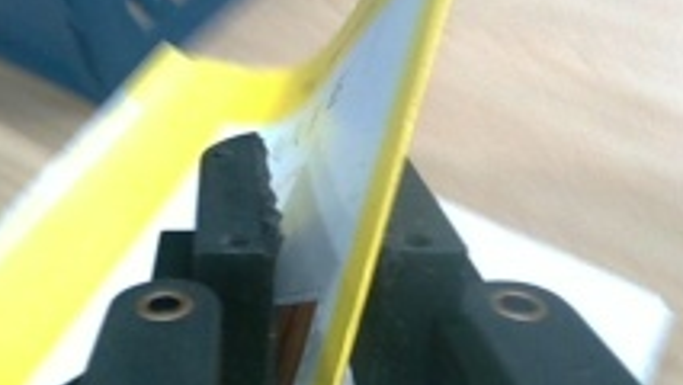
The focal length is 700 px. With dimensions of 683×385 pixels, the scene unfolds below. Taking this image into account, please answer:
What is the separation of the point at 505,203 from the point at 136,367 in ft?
0.543

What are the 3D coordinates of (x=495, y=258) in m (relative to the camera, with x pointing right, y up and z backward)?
(0.041, -0.018, -0.199)

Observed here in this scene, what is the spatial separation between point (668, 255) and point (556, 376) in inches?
5.90

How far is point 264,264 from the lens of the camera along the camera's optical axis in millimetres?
73

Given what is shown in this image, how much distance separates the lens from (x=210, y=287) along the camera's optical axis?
0.241ft

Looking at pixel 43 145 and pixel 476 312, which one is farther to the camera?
pixel 43 145

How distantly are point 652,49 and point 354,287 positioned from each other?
20.9 cm

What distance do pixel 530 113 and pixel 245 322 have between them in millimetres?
178

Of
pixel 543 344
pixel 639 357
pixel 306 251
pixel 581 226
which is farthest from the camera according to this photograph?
pixel 581 226

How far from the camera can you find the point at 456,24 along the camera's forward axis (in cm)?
26.6

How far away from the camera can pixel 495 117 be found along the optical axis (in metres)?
0.234

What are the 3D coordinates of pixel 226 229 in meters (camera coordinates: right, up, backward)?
(-0.013, -0.004, -0.076)

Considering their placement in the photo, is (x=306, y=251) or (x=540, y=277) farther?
(x=540, y=277)

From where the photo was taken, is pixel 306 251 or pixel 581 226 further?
pixel 581 226

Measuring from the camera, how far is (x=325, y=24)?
0.893ft

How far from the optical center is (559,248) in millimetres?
200

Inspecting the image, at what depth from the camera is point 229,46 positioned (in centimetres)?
26.8

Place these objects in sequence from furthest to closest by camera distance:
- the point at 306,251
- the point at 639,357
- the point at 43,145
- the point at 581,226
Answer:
the point at 43,145, the point at 581,226, the point at 639,357, the point at 306,251

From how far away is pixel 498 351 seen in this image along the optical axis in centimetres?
6.6

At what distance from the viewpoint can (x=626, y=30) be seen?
0.257m

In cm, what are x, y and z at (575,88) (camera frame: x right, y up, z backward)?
(7.5, 3.5, -24.0)

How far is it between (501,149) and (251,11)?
12.0 cm
